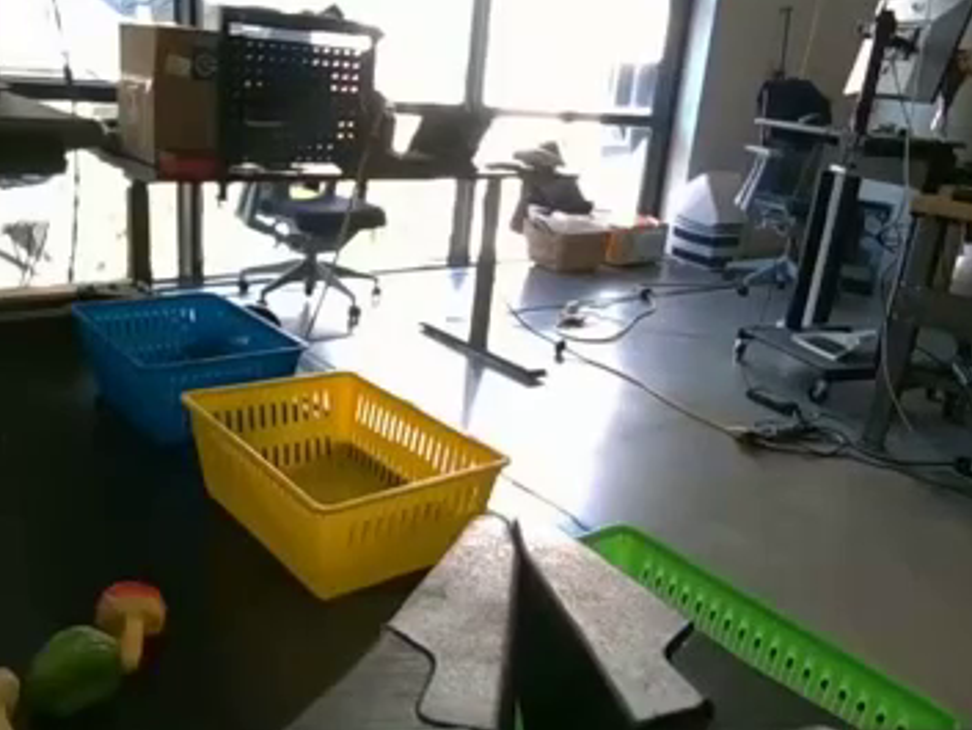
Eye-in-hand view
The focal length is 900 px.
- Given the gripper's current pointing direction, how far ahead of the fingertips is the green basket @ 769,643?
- 18.9 centimetres
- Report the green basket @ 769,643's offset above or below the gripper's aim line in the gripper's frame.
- Down by 14.6 centimetres
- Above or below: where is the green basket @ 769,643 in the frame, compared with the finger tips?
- Below
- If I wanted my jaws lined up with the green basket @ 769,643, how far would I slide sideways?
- Right by 11.2 centimetres
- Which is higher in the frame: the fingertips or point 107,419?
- Point 107,419
